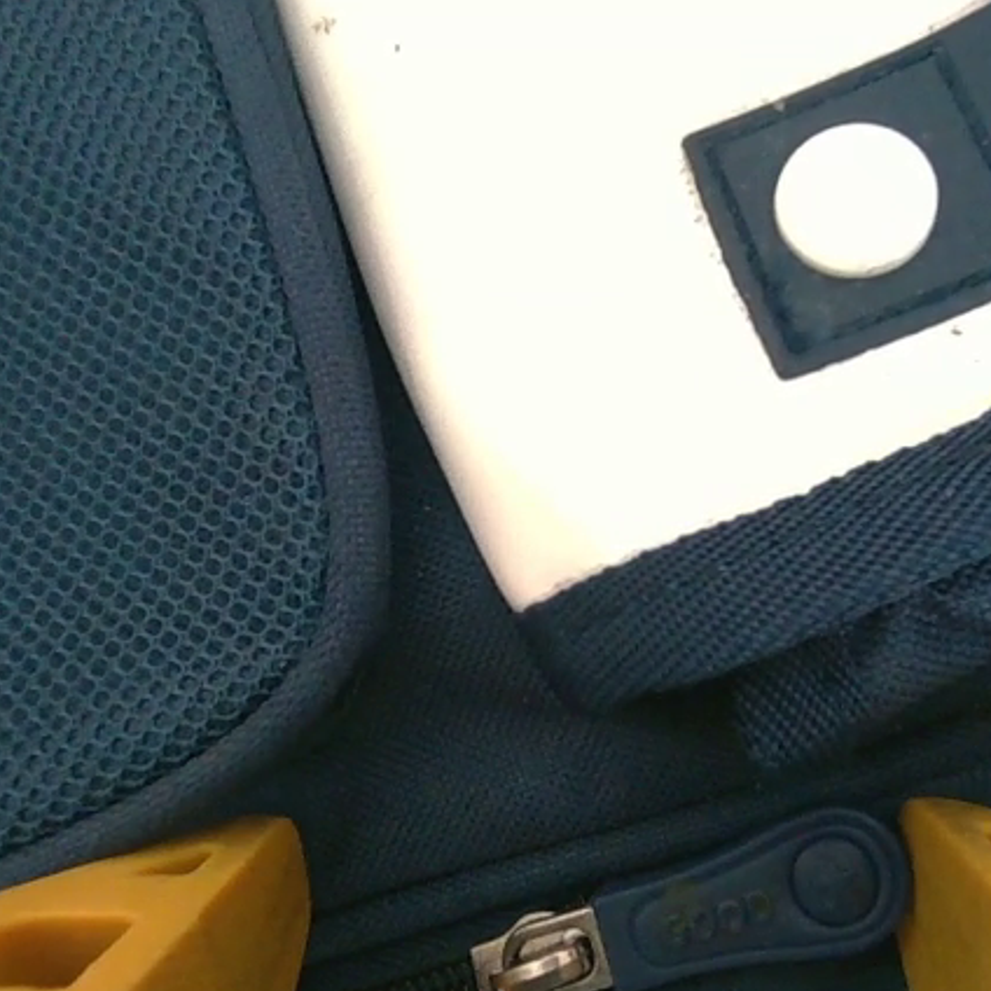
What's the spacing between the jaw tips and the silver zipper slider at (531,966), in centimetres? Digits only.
1.3
